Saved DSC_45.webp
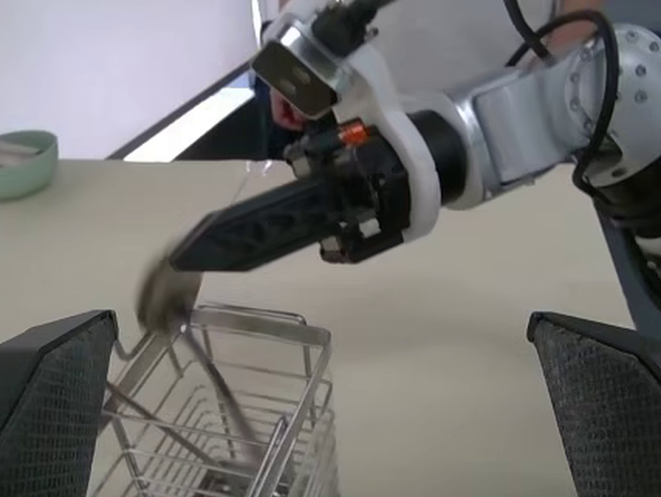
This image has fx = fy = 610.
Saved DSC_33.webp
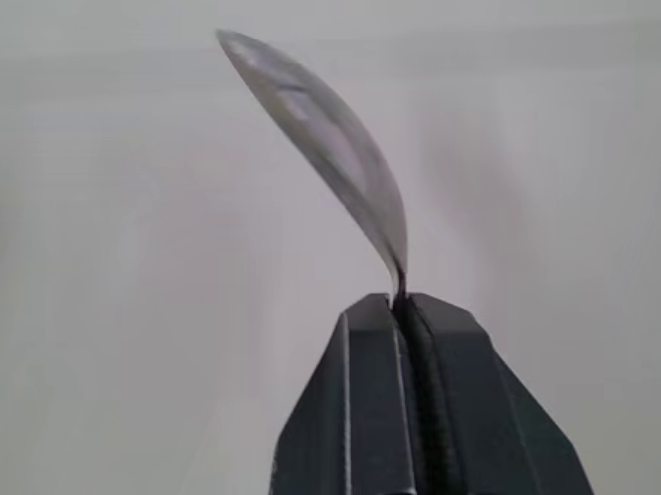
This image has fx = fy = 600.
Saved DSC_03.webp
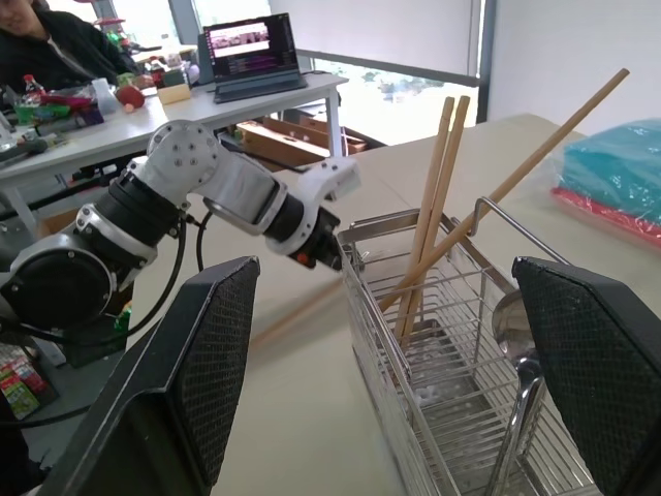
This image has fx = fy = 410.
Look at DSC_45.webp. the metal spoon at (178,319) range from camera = 28cm
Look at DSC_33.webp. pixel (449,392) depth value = 7cm
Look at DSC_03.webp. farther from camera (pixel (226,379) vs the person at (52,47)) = the person at (52,47)
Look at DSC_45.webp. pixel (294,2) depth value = 26cm
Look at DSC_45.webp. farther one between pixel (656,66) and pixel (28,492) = pixel (656,66)
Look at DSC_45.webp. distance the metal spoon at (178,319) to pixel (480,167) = 15cm
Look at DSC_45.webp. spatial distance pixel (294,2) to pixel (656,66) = 16cm
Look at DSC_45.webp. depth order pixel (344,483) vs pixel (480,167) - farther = pixel (344,483)
